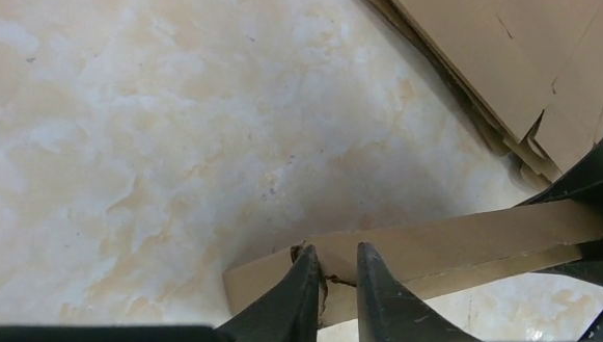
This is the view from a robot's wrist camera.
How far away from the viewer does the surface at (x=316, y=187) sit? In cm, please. I'd say 31.4 cm.
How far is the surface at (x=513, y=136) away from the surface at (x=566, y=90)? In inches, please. I get 3.1 in.
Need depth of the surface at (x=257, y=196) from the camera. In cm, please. That's 29.8 cm.
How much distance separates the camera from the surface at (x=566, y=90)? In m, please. I'd say 0.375 m.
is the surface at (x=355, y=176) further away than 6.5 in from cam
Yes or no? Yes.
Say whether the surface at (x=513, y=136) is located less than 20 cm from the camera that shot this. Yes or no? No.
